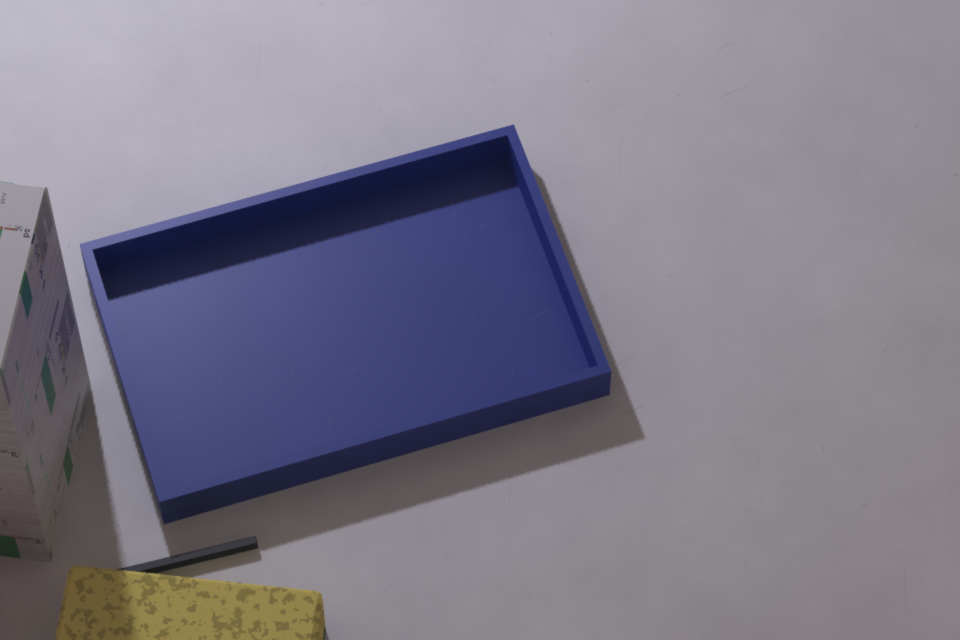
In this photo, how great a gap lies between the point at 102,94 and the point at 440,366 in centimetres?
21.6

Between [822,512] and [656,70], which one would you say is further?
[656,70]

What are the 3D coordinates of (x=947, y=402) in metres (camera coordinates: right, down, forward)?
(0.207, 0.036, 1.441)

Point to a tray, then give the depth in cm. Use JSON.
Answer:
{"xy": [343, 322], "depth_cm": 145.8}

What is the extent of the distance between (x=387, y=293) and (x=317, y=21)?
154 mm

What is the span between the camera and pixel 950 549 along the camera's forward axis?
1406mm

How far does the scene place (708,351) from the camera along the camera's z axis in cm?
145.4

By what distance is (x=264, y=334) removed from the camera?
57.27 inches

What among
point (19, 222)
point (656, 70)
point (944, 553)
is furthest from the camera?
point (656, 70)

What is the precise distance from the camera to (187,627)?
4.424 ft

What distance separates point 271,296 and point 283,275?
1.2 cm

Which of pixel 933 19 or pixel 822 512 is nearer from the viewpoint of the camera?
pixel 822 512

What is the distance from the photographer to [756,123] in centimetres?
151.3

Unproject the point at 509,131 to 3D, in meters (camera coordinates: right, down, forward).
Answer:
(0.013, -0.086, 1.485)

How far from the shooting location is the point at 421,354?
1.450 m

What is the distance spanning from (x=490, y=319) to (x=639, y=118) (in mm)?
129

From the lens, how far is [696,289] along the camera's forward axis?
4.821 ft

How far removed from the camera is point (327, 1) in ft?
5.077
